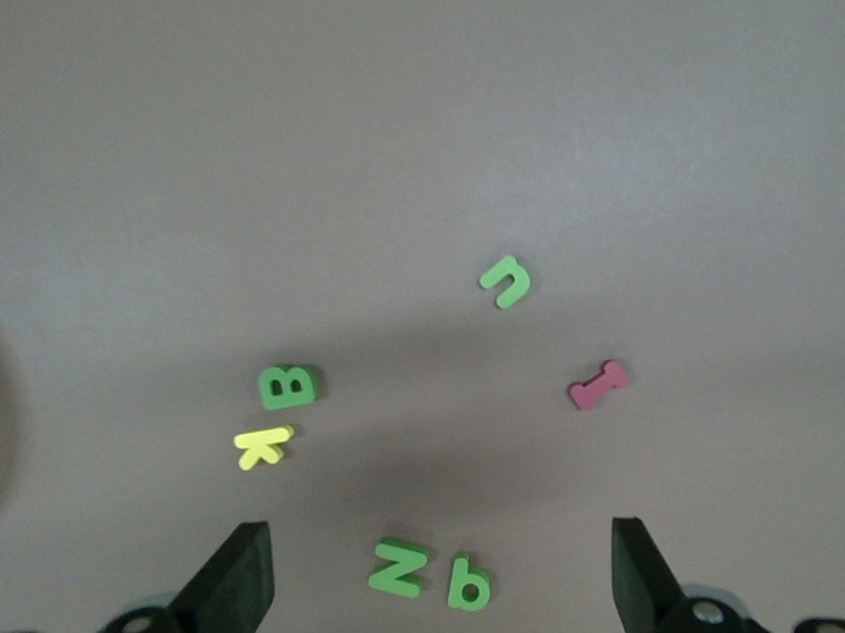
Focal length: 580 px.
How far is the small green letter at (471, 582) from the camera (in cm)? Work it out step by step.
True span: about 2.3 cm
Edge pixels: (451, 579), (490, 585)
Apparent span = sqrt((490 - 451)^2 + (585 - 579)^2) = 39 px
Depth = focal length * true span / apparent span = 580 * 2.3 / 39 = 34.2 cm
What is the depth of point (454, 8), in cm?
31.3
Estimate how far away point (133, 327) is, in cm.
34.3
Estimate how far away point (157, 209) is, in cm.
33.4
